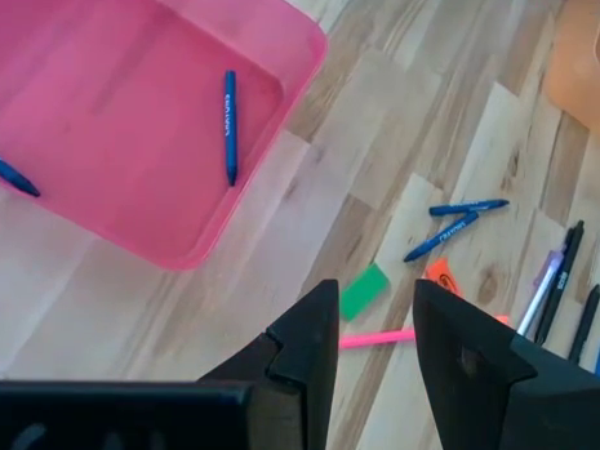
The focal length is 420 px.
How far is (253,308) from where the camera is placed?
29.6 centimetres

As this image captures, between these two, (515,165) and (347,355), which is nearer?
(347,355)

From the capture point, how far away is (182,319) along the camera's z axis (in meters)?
0.283

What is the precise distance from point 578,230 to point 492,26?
230 millimetres

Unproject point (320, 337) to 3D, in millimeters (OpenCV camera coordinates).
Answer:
(4, 20, 73)

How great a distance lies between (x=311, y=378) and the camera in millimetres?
61

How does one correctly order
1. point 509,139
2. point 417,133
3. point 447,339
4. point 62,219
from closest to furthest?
point 447,339 < point 62,219 < point 417,133 < point 509,139

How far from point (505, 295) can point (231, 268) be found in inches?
9.46

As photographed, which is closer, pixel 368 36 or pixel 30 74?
pixel 30 74

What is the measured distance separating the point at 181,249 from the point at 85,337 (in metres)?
0.076

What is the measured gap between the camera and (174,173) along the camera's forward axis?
30.0 cm

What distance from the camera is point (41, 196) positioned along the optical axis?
0.275 metres

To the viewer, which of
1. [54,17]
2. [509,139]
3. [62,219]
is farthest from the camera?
[509,139]

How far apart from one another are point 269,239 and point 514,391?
0.260m

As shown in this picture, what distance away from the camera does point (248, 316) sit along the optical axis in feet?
0.965

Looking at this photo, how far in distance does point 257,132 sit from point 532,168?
0.275 meters

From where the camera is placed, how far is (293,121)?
0.334 metres

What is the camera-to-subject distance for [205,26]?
32.7 centimetres

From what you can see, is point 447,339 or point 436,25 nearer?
point 447,339

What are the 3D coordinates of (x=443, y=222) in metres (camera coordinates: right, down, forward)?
(0.125, -0.002, 0.354)

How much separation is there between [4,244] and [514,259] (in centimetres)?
38.6

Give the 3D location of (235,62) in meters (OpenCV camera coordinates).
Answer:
(-0.049, -0.125, 0.330)

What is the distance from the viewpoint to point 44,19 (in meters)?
0.296
